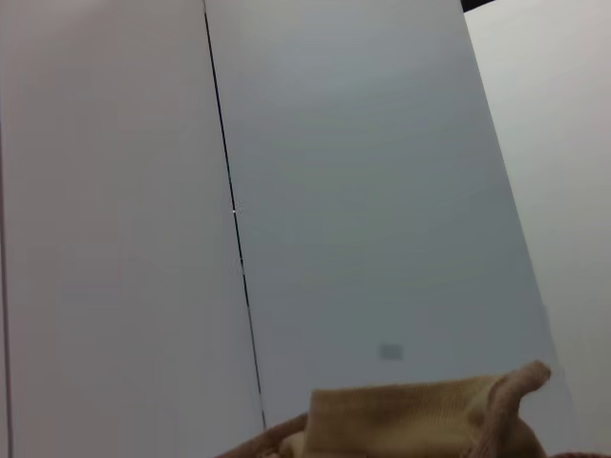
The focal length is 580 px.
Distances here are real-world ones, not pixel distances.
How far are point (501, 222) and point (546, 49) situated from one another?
1.048 meters

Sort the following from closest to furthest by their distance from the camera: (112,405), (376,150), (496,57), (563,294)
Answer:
1. (112,405)
2. (376,150)
3. (563,294)
4. (496,57)

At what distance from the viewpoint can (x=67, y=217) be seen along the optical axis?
23.62 inches

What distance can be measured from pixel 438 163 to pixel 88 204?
0.439 m

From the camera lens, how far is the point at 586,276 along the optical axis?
1419mm

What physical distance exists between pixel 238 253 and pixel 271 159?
15.2 centimetres

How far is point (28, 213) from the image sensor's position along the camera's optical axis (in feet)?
1.837

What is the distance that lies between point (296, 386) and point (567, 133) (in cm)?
108.7

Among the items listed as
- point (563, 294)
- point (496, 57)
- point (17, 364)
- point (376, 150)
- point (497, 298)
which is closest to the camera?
point (17, 364)

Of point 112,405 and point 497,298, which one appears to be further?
point 497,298

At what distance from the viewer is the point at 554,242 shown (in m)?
1.460

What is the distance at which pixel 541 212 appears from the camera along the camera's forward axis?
148.2cm

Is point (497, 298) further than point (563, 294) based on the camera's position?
No

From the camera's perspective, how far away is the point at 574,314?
1415mm

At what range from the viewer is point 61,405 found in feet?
1.745

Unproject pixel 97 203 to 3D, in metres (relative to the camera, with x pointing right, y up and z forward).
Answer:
(-0.222, 0.031, 0.645)

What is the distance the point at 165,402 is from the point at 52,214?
0.779 ft

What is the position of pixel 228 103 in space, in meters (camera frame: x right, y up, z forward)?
(-0.115, 0.209, 0.950)

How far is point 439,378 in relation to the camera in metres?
0.719

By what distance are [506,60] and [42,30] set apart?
130.5cm

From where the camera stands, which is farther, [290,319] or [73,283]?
[290,319]

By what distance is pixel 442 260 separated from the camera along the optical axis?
74.5 cm

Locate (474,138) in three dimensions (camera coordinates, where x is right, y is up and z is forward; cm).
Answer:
(22.8, 12.0, 75.8)
